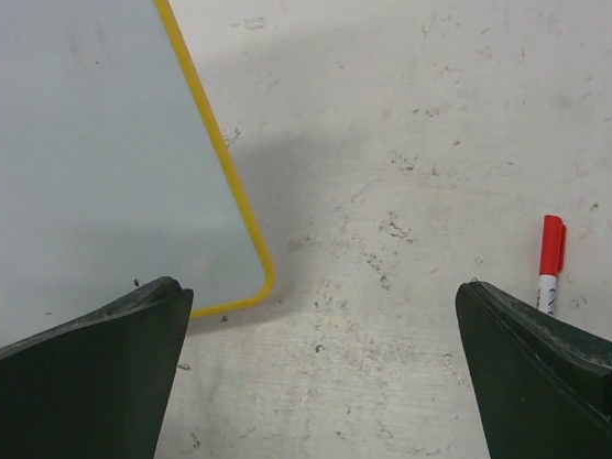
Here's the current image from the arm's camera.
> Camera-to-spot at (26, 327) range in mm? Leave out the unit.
360
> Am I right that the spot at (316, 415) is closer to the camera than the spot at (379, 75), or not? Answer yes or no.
yes
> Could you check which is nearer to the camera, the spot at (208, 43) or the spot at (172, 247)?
spot at (172, 247)
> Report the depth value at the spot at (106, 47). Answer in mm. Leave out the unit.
264
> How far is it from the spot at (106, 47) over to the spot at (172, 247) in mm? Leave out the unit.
124
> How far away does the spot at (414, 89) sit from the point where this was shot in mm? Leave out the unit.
392
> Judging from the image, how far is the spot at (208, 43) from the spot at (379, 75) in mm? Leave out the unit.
191
